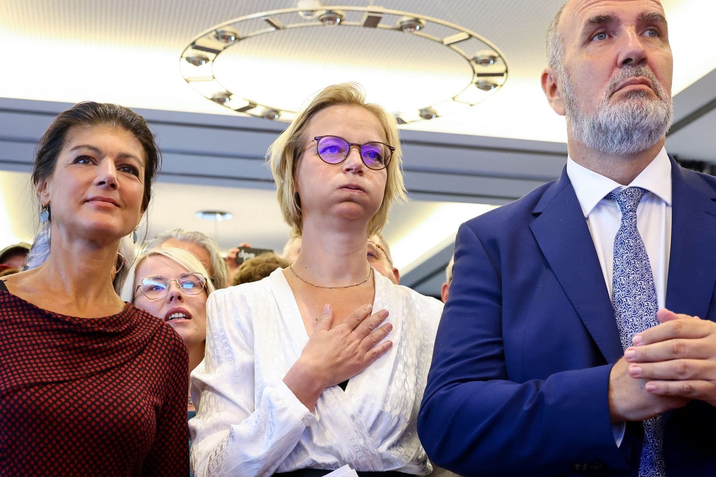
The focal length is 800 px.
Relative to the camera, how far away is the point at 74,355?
203cm

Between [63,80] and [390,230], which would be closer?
[63,80]

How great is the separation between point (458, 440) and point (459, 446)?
12mm

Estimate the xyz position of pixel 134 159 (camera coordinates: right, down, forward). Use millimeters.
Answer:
(-633, -225, 2271)

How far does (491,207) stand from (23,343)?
7210 mm

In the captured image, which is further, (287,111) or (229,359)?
(287,111)

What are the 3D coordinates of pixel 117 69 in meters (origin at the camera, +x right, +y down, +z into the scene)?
(-1.69, -1.19, 5.63)

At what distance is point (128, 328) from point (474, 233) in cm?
99

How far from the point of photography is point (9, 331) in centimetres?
197

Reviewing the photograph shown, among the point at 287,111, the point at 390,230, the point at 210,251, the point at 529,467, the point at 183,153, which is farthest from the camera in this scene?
the point at 390,230

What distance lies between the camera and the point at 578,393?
4.70 feet

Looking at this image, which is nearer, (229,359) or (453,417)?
(453,417)

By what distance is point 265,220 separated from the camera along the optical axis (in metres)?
9.80

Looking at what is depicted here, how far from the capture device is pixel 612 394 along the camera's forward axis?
1.42 meters

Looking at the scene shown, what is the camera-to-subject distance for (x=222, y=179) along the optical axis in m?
7.27

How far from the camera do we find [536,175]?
698cm

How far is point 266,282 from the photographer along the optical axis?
2234 millimetres

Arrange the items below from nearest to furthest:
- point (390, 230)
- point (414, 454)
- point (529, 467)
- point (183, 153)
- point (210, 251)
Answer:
1. point (529, 467)
2. point (414, 454)
3. point (210, 251)
4. point (183, 153)
5. point (390, 230)

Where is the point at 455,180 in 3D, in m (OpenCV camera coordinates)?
(0.89, -0.52, 7.27)

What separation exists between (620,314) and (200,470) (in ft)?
3.48

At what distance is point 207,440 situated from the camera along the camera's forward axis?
6.52 ft

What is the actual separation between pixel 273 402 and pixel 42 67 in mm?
4465

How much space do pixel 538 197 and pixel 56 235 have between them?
130 centimetres
